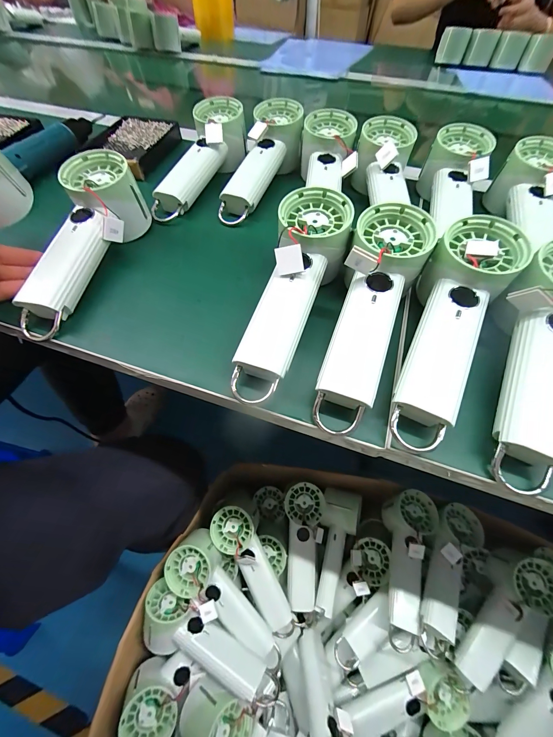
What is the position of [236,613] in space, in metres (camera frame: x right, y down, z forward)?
(-0.053, 0.325, 0.379)

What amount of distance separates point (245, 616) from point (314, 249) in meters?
0.46

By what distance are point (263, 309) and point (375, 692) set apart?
0.54 m

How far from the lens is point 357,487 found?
0.51m

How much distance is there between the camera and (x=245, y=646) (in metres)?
0.36

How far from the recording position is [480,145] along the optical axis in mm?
340

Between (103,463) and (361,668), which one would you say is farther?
(361,668)

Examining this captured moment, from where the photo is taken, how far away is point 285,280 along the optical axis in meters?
0.23

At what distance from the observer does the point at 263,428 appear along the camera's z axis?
3.205 feet

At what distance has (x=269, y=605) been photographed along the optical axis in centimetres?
40.6

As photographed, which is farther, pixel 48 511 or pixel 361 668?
pixel 361 668

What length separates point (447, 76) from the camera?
72.2 cm

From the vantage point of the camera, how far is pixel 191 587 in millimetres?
382

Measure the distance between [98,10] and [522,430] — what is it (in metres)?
1.39

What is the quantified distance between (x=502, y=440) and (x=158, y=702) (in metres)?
0.50

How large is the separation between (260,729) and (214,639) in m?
0.12

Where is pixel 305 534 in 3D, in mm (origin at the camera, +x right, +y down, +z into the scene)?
(46, 260, 449)

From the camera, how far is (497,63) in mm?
725

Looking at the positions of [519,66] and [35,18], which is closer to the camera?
[519,66]

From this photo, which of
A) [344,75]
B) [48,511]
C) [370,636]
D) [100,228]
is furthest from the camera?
[344,75]

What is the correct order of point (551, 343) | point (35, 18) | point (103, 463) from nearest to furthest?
point (551, 343) → point (103, 463) → point (35, 18)

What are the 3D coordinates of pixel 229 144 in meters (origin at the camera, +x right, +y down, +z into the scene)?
(-0.061, -0.291, 0.372)

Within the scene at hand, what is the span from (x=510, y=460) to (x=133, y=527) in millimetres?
367
